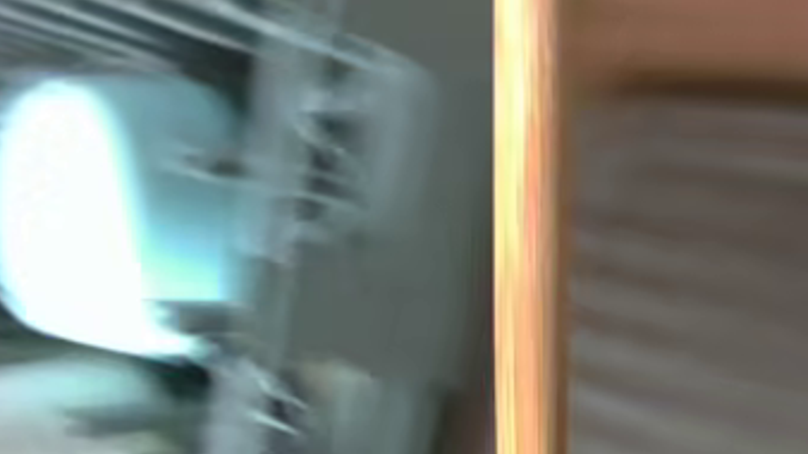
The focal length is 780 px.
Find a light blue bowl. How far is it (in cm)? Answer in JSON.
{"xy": [106, 225], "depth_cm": 28.4}
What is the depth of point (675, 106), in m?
0.26
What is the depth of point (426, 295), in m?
0.26
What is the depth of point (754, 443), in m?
0.24
